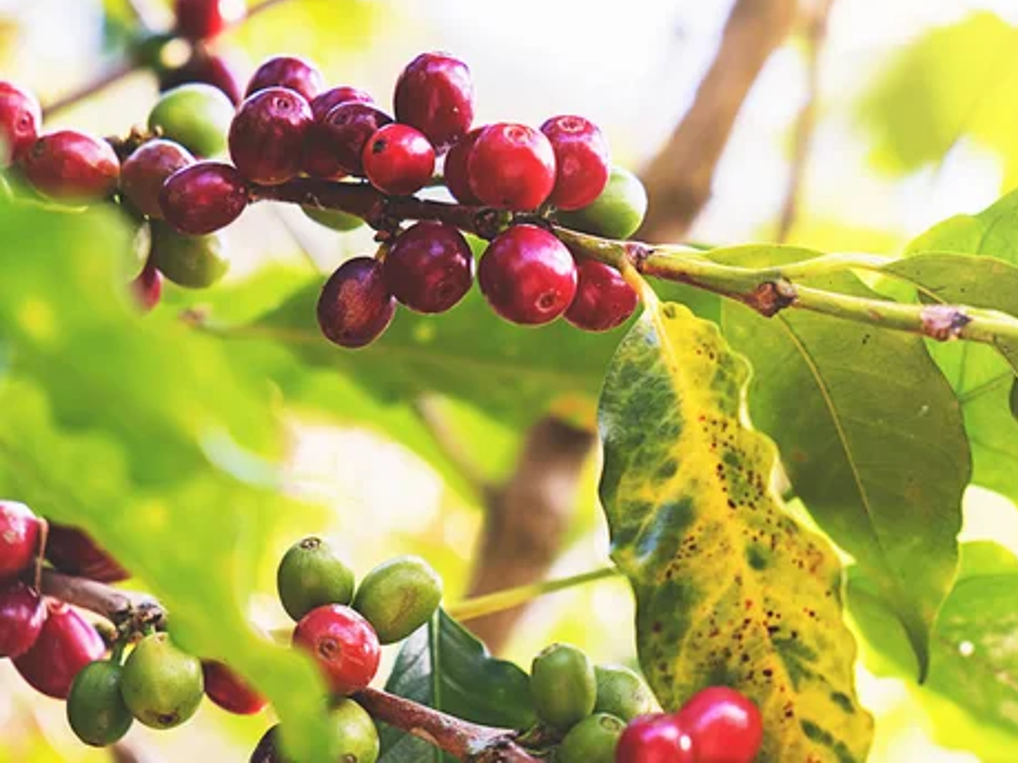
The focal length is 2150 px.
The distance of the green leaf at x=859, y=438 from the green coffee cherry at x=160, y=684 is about 11.7 centimeters.
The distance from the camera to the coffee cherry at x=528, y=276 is 32.1 centimeters.
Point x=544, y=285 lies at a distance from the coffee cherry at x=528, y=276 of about 0.3 centimeters.
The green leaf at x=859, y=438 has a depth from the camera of 35.3 centimeters.
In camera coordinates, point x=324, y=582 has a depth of 33.6 centimeters.
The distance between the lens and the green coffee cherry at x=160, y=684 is 32.1 centimeters.
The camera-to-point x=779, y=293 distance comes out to 32.8 centimeters.
